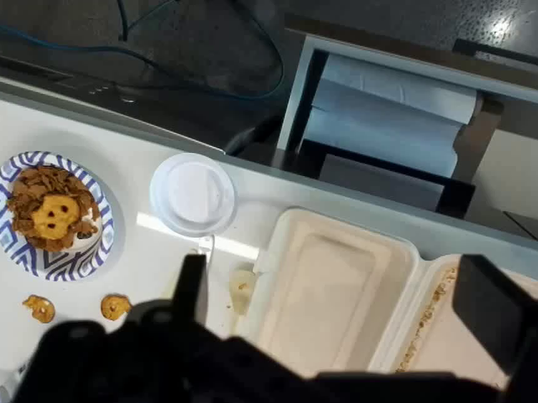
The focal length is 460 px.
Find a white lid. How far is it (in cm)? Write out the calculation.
Position in the image: (192, 198)
Opposite edges: (150, 195), (234, 195)
Apparent size = 234 − 150 = 84 px
Physical size ≈ 9.2 cm
Distance from the camera = focal length × physical size / apparent size = 460 × 9.2 / 84 = 50.4 cm
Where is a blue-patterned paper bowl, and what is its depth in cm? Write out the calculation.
Position in the image: (67, 266)
Opposite edges: (10, 159), (91, 274)
Apparent size = √((91 − 10)² + (274 − 159)²) = 141 px
Physical size ≈ 15.0 cm
Distance from the camera = focal length × physical size / apparent size = 460 × 15.0 / 141 = 48.9 cm
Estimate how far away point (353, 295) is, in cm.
50.2
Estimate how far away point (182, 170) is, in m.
0.494
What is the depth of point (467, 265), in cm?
15.2
